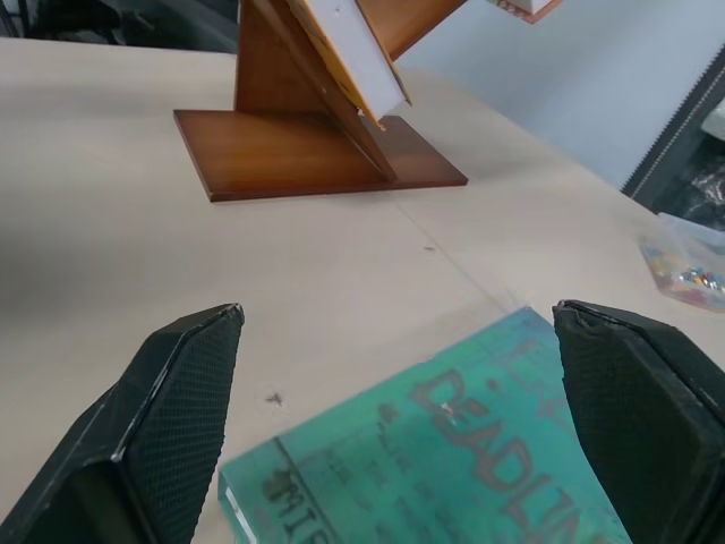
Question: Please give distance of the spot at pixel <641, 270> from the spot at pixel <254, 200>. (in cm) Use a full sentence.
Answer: Going straight from the spot at pixel <641, 270> to the spot at pixel <254, 200> covers 40.9 centimetres.

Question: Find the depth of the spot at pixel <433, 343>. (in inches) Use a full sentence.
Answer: The camera is separated from the spot at pixel <433, 343> by 12.5 inches.

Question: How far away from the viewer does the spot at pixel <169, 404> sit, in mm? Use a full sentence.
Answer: From where the picture was taken, the spot at pixel <169, 404> is about 66 millimetres away.

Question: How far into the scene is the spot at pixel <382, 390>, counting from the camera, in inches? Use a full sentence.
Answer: Along the camera's viewing axis, the spot at pixel <382, 390> is 9.5 inches out.

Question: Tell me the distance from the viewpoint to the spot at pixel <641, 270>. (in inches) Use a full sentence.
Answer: Looking through the camera, the spot at pixel <641, 270> is about 18.6 inches away.

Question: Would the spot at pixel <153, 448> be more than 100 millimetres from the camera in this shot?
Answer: no

